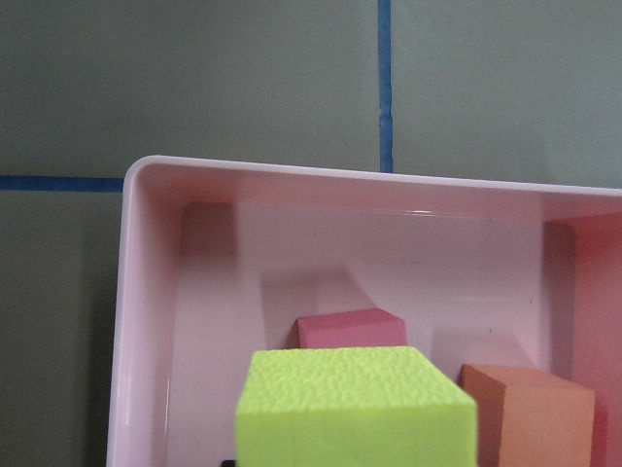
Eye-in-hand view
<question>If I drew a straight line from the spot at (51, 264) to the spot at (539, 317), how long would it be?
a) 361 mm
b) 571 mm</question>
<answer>a</answer>
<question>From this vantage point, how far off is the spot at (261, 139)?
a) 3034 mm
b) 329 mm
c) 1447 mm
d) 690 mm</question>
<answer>b</answer>
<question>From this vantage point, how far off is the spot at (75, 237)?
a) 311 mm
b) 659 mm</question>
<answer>a</answer>
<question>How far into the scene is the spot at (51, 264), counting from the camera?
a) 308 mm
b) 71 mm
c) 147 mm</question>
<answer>a</answer>
